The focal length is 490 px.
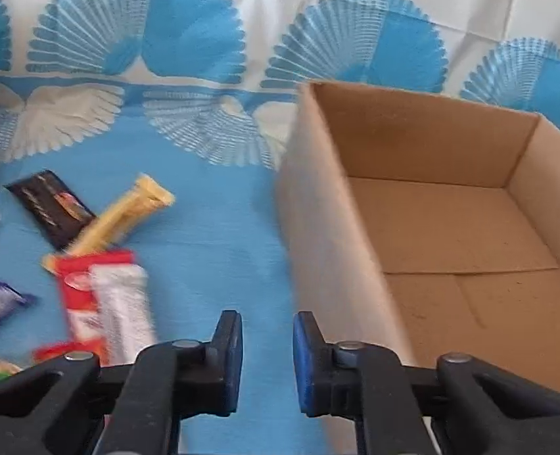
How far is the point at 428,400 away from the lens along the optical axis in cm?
9.1

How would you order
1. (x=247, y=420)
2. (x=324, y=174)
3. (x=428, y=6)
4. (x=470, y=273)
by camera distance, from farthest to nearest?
(x=428, y=6) → (x=470, y=273) → (x=324, y=174) → (x=247, y=420)

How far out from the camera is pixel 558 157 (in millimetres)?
458

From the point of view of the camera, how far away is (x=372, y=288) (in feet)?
0.834

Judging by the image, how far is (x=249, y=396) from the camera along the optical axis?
32.7cm

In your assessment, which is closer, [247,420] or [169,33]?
[247,420]

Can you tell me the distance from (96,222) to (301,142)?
7.22 inches

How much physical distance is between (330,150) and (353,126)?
0.138m

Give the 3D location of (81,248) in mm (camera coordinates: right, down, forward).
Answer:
(-159, 18, 371)

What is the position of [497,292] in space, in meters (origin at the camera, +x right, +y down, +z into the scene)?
(0.199, 0.061, 0.415)

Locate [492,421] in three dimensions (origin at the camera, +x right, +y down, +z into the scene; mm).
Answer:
(35, 32, 71)

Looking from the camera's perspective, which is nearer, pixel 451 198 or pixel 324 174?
pixel 324 174

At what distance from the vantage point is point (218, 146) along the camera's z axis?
1.823 ft

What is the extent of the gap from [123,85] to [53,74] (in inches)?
3.61

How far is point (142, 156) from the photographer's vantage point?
0.519 metres

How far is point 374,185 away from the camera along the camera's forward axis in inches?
19.72

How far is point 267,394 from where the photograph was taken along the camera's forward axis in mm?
330

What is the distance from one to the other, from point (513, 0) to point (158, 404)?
2.544 feet

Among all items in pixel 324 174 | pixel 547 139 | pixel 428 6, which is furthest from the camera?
pixel 428 6

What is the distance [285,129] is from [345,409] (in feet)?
1.753

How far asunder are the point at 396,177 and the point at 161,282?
10.63 inches

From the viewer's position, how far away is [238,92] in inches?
24.21

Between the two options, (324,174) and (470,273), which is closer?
(324,174)
